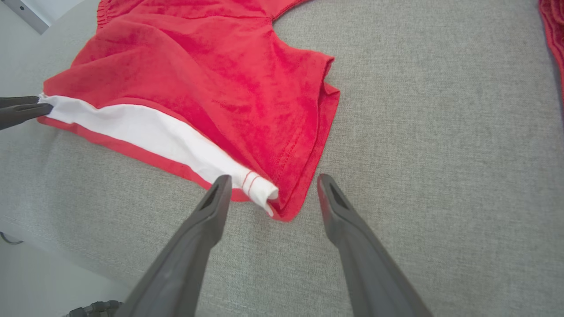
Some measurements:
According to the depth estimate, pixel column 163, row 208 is 162 mm from the camera.
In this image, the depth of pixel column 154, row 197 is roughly 165 mm.
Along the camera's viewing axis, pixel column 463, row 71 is 141 mm out.
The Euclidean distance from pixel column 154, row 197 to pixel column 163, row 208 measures 12 mm.
